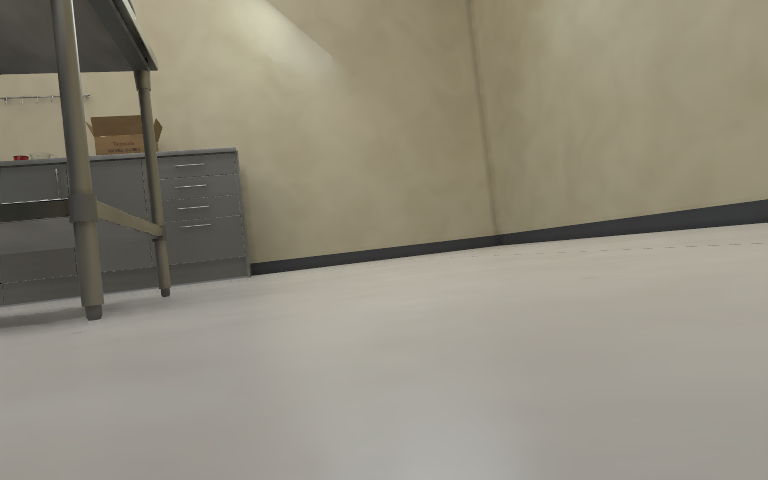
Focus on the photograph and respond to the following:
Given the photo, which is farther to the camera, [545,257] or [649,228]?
[649,228]

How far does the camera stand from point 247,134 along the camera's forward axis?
13.593 feet

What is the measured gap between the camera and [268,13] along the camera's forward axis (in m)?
4.234

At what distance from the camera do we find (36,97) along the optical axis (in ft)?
12.310

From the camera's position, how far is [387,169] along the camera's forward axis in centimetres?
441.2

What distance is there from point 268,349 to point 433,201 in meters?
4.140

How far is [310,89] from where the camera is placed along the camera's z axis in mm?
4286

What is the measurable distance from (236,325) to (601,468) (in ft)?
1.760

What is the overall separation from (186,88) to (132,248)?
144.5 cm

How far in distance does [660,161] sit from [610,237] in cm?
47.5

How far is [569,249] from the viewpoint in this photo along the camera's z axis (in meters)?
1.788

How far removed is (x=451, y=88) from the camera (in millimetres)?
4595

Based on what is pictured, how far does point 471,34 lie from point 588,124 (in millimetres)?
1899

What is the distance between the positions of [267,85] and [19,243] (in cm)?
307.7

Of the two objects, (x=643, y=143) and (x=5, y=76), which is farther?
(x=5, y=76)

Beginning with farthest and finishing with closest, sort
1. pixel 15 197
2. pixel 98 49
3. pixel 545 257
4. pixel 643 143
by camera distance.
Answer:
pixel 15 197, pixel 643 143, pixel 98 49, pixel 545 257

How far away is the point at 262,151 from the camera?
4.165m

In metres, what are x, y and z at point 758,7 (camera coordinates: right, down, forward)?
(1.569, -0.974, 2.122)

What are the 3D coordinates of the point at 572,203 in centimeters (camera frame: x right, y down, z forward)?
(130.3, -25.2, 350.0)

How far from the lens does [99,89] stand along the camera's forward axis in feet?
12.778

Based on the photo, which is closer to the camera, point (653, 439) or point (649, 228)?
point (653, 439)

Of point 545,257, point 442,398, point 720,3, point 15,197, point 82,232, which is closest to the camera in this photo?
point 442,398

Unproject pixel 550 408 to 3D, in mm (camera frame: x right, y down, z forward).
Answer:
(65, 66, 199)
